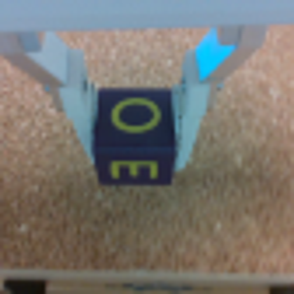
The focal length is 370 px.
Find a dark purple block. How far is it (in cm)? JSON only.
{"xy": [134, 141], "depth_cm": 16.3}
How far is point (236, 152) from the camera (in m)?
0.246
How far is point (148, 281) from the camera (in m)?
0.232
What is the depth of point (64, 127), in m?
0.253
